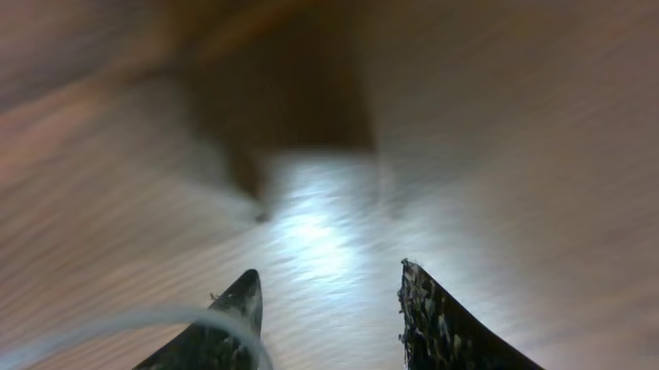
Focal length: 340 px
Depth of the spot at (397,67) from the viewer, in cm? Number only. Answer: 9.3
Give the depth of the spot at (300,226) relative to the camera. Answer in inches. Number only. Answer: 4.5
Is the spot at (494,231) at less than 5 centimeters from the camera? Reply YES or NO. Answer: NO
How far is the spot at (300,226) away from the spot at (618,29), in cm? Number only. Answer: 10.8
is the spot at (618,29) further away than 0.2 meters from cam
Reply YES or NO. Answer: NO
